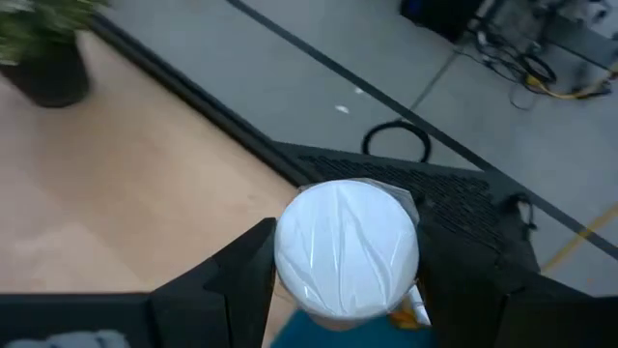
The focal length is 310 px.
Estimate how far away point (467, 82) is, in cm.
186.3
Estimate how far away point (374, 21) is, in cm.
201.3
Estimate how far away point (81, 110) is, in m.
0.330
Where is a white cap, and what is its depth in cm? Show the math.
Position in the image: (346, 246)
Edges: (275, 249), (417, 249)
Size in pixels = 417 - 275 = 142 px
Real size ≈ 4.3 cm
Depth = focal length * real size / size in pixels = 310 * 4.3 / 142 = 9.4 cm
